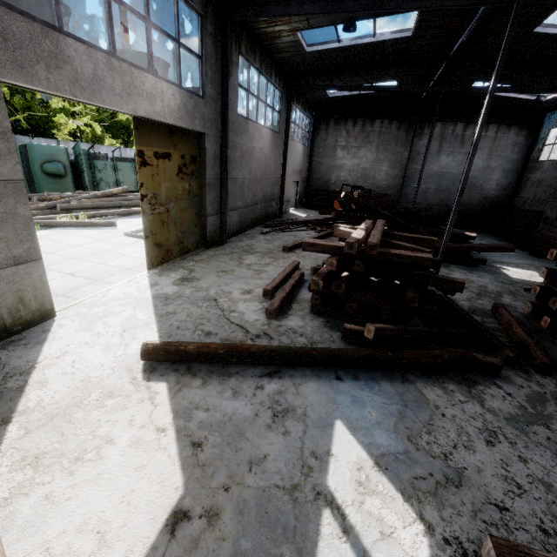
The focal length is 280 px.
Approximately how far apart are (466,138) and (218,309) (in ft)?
78.3

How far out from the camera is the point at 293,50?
12.6 m

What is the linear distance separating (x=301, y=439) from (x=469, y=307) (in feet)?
20.8

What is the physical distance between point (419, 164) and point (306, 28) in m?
15.3

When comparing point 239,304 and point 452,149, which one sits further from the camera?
point 452,149

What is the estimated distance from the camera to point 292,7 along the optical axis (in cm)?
810

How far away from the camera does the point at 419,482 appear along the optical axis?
3.01 m

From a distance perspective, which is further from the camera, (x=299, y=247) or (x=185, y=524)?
(x=299, y=247)

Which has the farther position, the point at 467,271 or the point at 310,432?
the point at 467,271

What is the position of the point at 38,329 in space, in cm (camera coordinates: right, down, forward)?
(-430, 91, 500)

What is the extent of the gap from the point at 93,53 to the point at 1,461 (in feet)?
21.4

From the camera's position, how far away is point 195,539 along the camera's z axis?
7.89 ft

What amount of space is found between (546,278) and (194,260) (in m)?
9.36

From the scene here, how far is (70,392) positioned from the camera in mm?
3744

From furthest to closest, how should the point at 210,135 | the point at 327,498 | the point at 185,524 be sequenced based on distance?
the point at 210,135 → the point at 327,498 → the point at 185,524

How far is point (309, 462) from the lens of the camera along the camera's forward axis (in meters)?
3.12

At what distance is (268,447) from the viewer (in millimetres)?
3240

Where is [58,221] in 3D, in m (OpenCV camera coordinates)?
(-9.33, -2.42, 11.83)

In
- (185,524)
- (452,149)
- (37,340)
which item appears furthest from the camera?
(452,149)

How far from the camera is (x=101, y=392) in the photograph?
149 inches

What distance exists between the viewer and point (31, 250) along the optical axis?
4.79 metres

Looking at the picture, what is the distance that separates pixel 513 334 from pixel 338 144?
2139 cm

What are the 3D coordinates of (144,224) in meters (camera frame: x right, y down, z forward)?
(-3.60, -1.44, 7.50)
